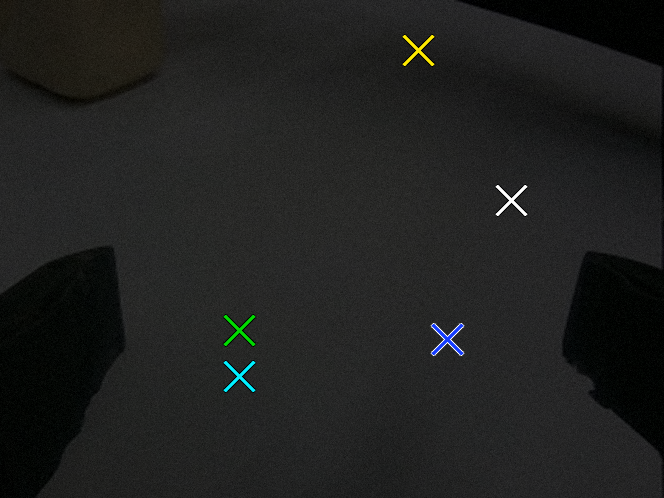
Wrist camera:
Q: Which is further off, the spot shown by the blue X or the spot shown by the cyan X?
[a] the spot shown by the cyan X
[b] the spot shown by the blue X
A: b
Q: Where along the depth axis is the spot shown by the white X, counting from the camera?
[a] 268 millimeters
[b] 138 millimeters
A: a
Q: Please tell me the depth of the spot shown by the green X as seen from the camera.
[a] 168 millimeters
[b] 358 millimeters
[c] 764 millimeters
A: a
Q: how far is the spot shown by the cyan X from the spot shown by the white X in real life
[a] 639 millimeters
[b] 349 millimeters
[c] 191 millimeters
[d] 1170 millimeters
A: c
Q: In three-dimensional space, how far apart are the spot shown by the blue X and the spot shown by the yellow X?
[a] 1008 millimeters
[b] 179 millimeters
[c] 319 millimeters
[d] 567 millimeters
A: c
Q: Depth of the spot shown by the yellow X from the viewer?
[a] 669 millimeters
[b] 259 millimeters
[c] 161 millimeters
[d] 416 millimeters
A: d
